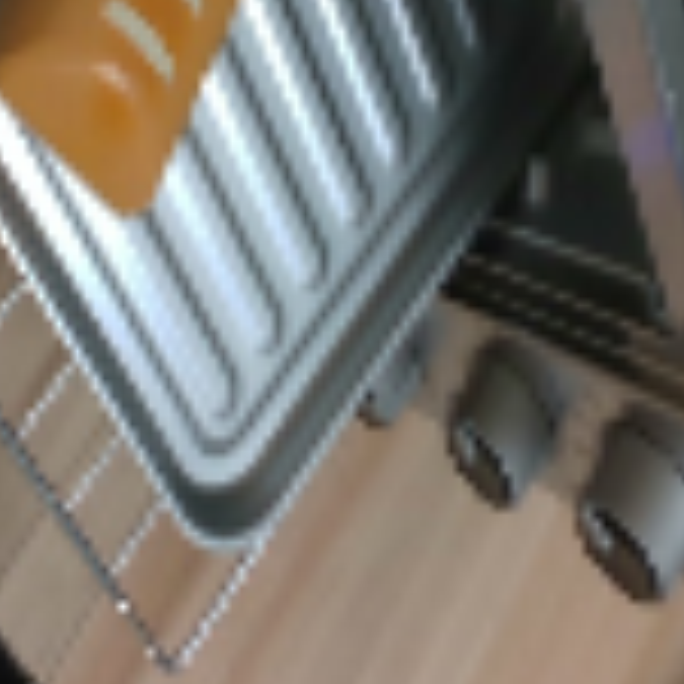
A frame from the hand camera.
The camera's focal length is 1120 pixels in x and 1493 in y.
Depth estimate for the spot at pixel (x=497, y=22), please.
Close to 372 mm.
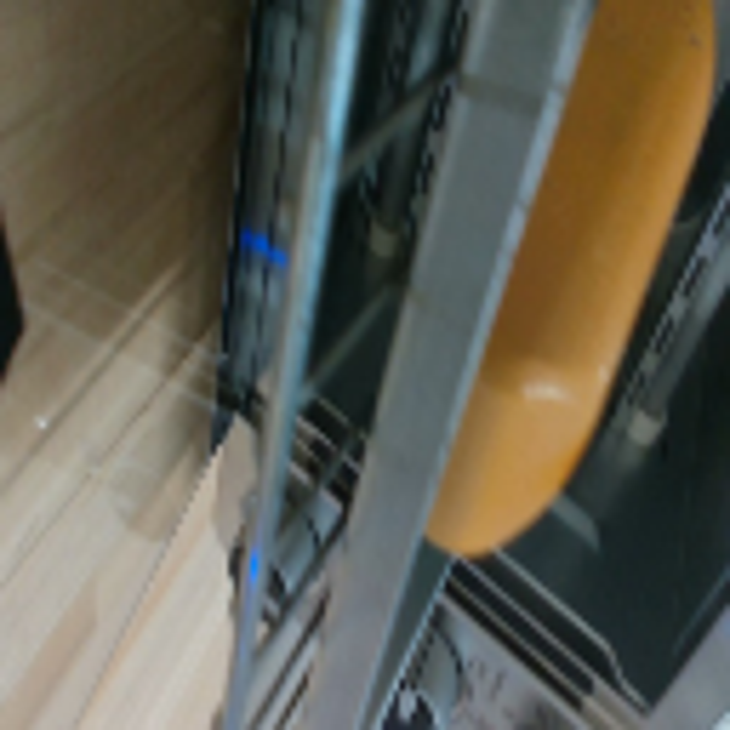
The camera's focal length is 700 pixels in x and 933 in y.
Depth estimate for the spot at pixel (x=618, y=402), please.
Close to 319 mm.
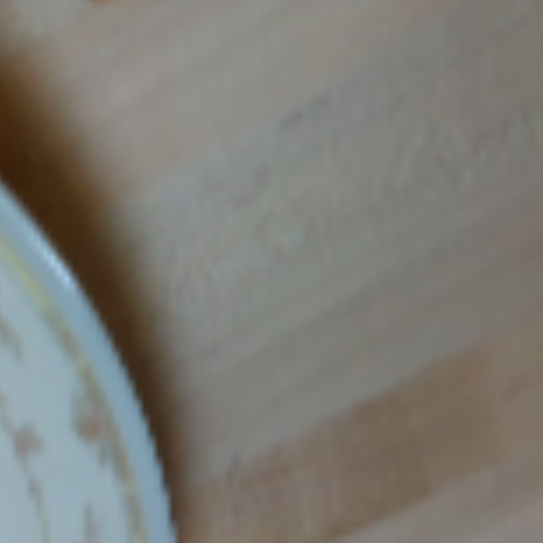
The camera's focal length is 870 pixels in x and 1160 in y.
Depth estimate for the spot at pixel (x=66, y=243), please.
Close to 223 mm.
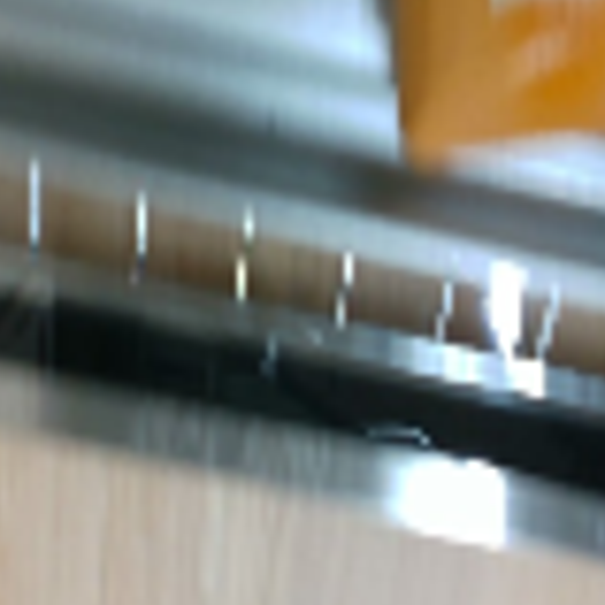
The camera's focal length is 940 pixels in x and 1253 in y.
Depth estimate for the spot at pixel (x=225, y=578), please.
Close to 302 mm.
